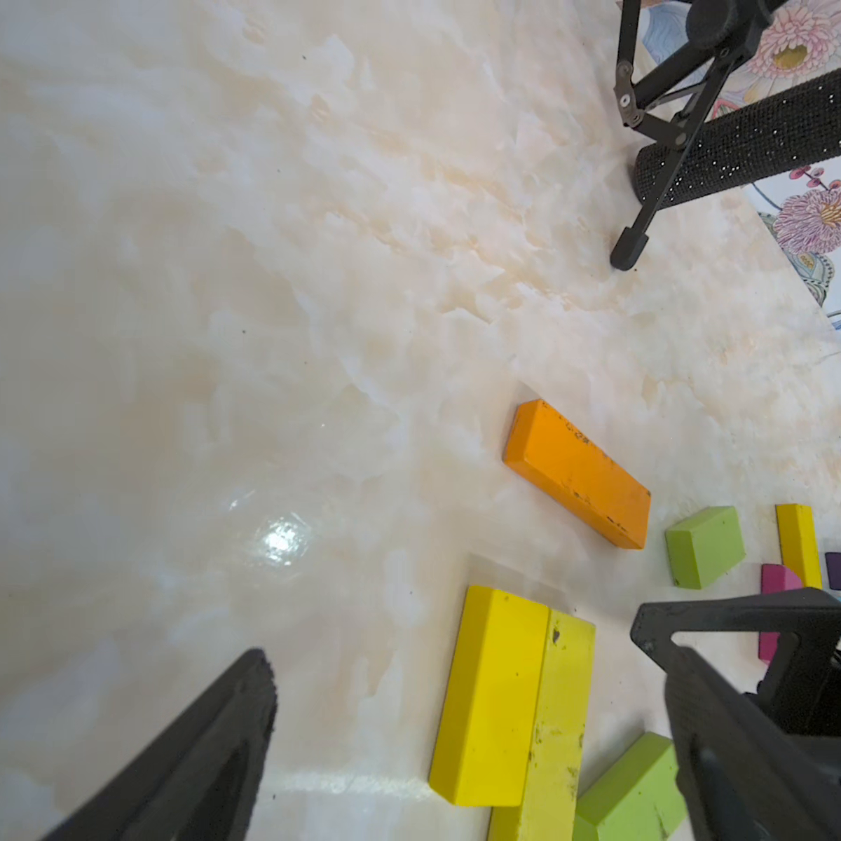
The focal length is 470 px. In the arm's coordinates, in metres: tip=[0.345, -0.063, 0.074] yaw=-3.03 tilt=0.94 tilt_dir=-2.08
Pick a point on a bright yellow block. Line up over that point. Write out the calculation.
Bright yellow block: at (481, 755)
Where the gripper would land: (340, 631)
Offset right in the picture ≈ 0.044 m
Offset up in the picture ≈ -0.037 m
Picture right, in the arm's axes = (cos(yaw), sin(yaw)) = (cos(-3.03), sin(-3.03)) = (-0.994, -0.111)
Picture up, in the arm's axes = (-sin(yaw), cos(yaw)) = (0.111, -0.994)
Move = offset right × picture right + offset up × picture up = 0.044 × (-0.994, -0.111) + (-0.037) × (0.111, -0.994) = (-0.048, 0.032) m
Target = tip + move = (0.345, -0.063) + (-0.048, 0.032) = (0.297, -0.031) m
Distance to move = √((-0.048)² + 0.032²) = 0.058 m
Lined up already (within 0.02 m)? 0.058 ≥ 0.02, so no
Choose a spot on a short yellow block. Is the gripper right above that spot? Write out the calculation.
Short yellow block: at (556, 748)
Where the gripper would land: (340, 631)
Offset right in the picture ≈ 0.080 m
Offset up in the picture ≈ -0.043 m
Picture right, in the arm's axes = (cos(yaw), sin(yaw)) = (cos(-3.03), sin(-3.03)) = (-0.994, -0.111)
Picture up, in the arm's axes = (-sin(yaw), cos(yaw)) = (0.111, -0.994)
Move = offset right × picture right + offset up × picture up = 0.080 × (-0.994, -0.111) + (-0.043) × (0.111, -0.994) = (-0.084, 0.034) m
Target = tip + move = (0.345, -0.063) + (-0.084, 0.034) = (0.261, -0.029) m
Distance to move = √((-0.084)² + 0.034²) = 0.091 m
Lined up (within 0.02 m)? 0.091 ≥ 0.02, so no
